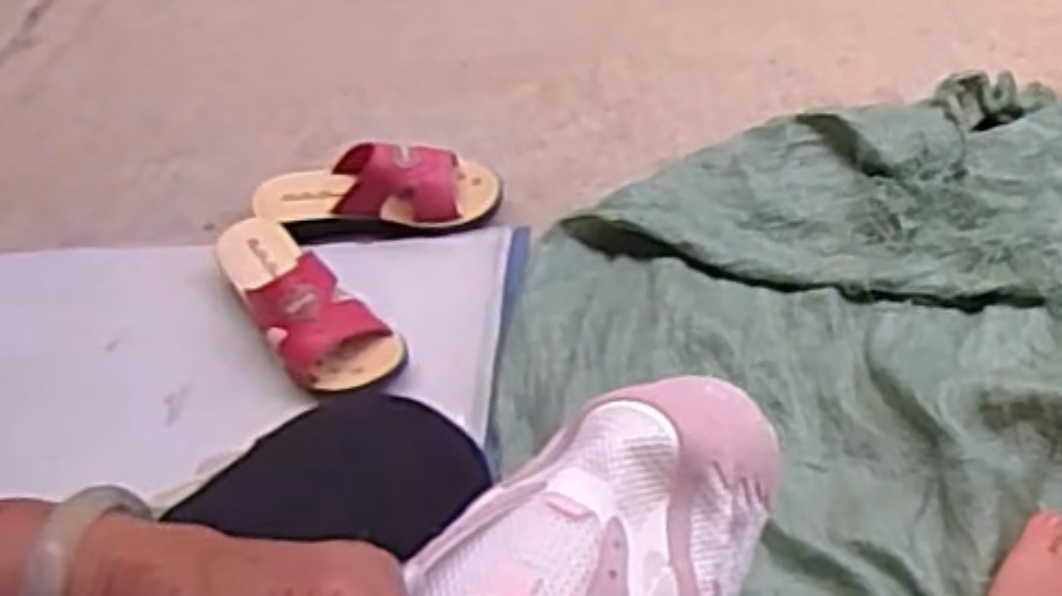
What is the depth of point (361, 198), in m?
1.122
